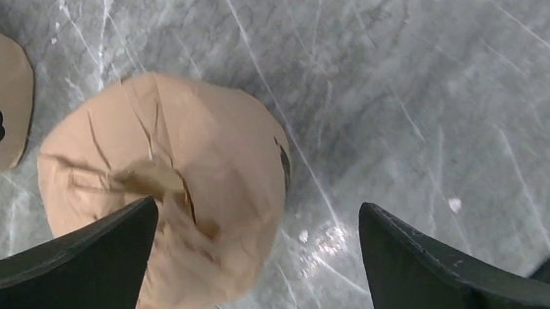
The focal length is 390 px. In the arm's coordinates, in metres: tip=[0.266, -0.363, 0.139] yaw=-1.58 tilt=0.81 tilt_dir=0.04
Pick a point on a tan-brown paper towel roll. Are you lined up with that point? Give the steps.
Tan-brown paper towel roll: pixel (185, 152)
Going straight down, the gripper lands at: (257, 207)
Gap right in the picture ≈ -0.028 m
Gap up in the picture ≈ 0.023 m
Picture right, in the arm's axes = (cos(yaw), sin(yaw)) = (cos(-1.58), sin(-1.58)) = (-0.009, -1.000)
Picture up, in the arm's axes = (-sin(yaw), cos(yaw)) = (1.000, -0.009)
Move = gap right × picture right + gap up × picture up = -0.028 × (-0.009, -1.000) + 0.023 × (1.000, -0.009) = (0.023, 0.028) m
Goal = tip + move = (0.266, -0.363) + (0.023, 0.028) = (0.289, -0.335) m
Distance to move = √(0.023² + 0.028²) = 0.036 m
Lined up (within 0.02 m)? 0.036 ≥ 0.02, so no
